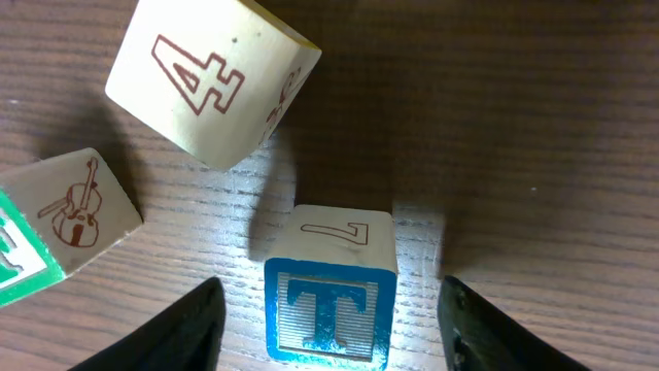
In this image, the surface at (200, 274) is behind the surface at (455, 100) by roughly 1 inch.
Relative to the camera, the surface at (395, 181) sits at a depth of 4 inches.
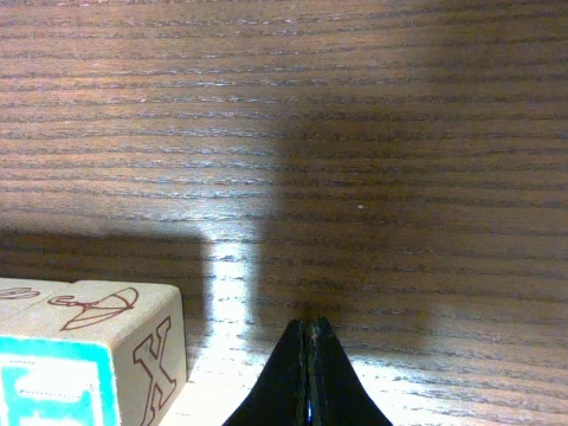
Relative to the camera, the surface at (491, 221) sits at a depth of 3 inches.
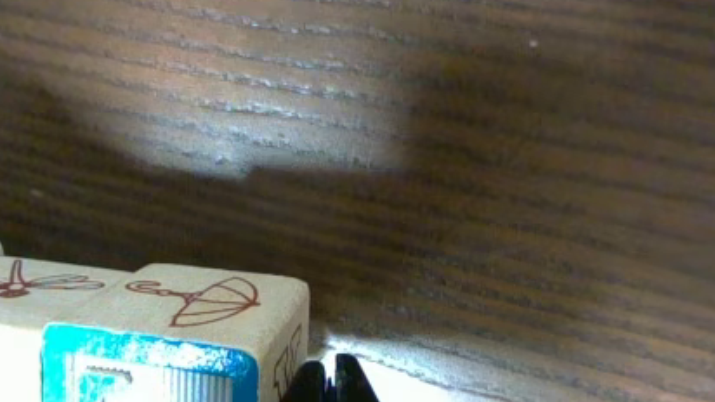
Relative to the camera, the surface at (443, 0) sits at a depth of 4 inches.
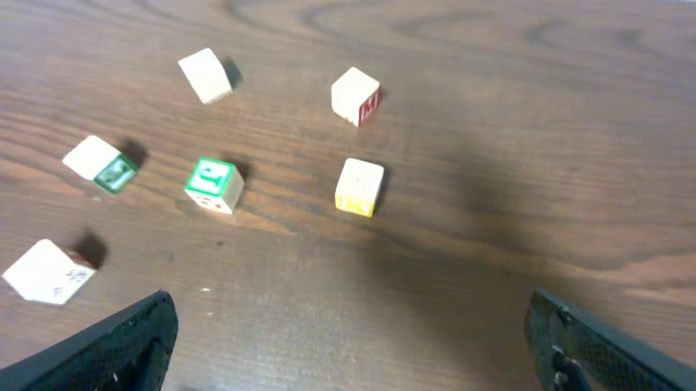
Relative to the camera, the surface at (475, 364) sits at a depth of 9 inches.
